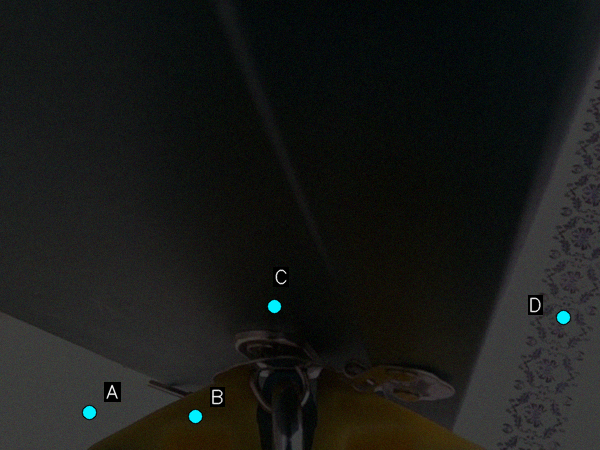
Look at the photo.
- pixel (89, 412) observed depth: 15.2 cm
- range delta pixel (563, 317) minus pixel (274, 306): 53.8 cm
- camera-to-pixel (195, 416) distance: 7.2 cm
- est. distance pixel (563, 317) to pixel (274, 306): 65.0 cm
